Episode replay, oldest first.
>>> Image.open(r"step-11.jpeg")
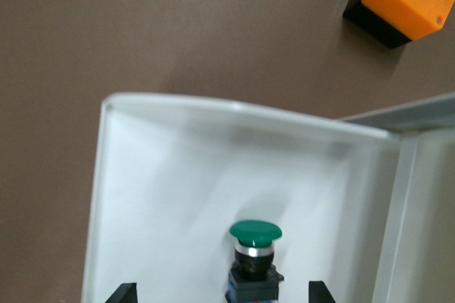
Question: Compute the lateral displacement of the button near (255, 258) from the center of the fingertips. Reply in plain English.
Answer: That's 0.8in to the right.

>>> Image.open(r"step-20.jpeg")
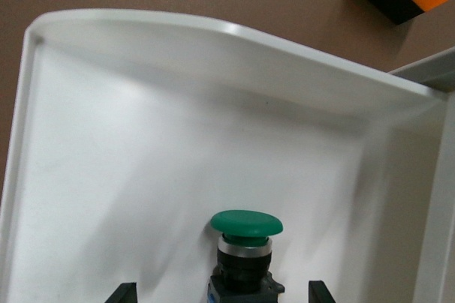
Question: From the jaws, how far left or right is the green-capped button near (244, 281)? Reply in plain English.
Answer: 0.5in to the right, roughly.

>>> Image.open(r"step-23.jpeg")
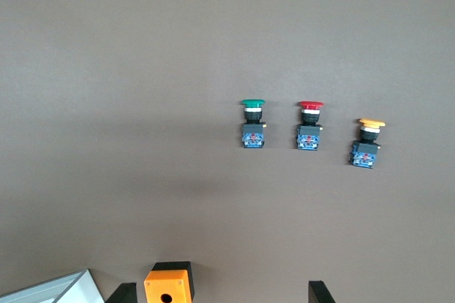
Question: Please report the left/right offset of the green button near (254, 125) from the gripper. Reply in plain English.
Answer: 1.3in to the right to line up with the green button near (254, 125).

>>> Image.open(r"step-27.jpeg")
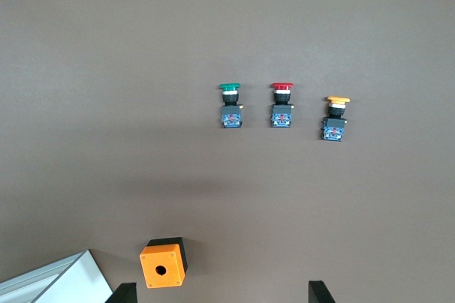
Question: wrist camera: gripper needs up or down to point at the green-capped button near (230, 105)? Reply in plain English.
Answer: Move up in the image.

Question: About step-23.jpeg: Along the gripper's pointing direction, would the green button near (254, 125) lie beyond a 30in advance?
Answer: no

